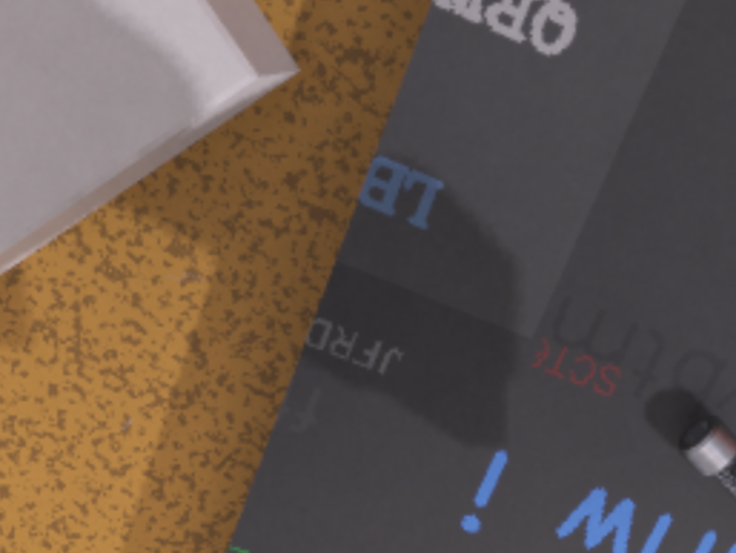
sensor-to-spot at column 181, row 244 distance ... 15 cm
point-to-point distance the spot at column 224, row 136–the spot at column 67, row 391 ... 5 cm
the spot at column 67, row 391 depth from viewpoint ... 16 cm
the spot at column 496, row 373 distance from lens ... 13 cm
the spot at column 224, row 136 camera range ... 15 cm
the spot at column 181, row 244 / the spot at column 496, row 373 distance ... 6 cm
